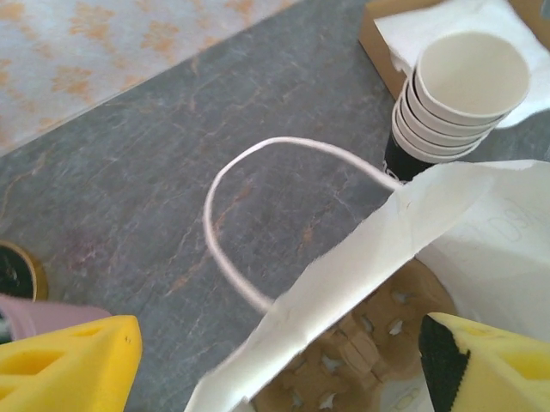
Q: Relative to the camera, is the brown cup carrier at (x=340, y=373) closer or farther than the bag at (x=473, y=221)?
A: farther
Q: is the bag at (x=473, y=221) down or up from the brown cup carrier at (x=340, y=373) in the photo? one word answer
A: up
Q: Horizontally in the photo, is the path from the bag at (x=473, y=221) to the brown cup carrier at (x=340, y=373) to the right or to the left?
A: left
